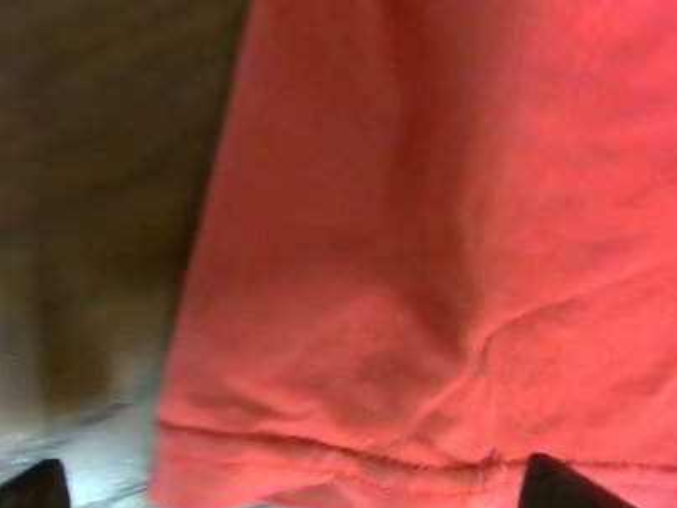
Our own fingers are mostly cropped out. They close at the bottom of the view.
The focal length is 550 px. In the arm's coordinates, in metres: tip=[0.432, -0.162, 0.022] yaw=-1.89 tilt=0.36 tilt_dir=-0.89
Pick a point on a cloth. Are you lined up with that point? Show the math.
Cloth: at (510, 270)
Where the gripper would land: (263, 438)
Error right in the picture ≈ 0.059 m
Error up in the picture ≈ 0.037 m
Picture right, in the arm's axes = (cos(yaw), sin(yaw)) = (cos(-1.89), sin(-1.89)) = (-0.314, -0.949)
Picture up, in the arm's axes = (-sin(yaw), cos(yaw)) = (0.949, -0.314)
Move = error right × picture right + error up × picture up = 0.059 × (-0.314, -0.949) + 0.037 × (0.949, -0.314) = (0.017, -0.068) m
Goal = tip + move = (0.432, -0.162) + (0.017, -0.068) = (0.449, -0.230) m
Length of the move = √(0.017² + (-0.068)²) = 0.070 m
Lined up (within 0.02 m)? 0.070 ≥ 0.02, so no
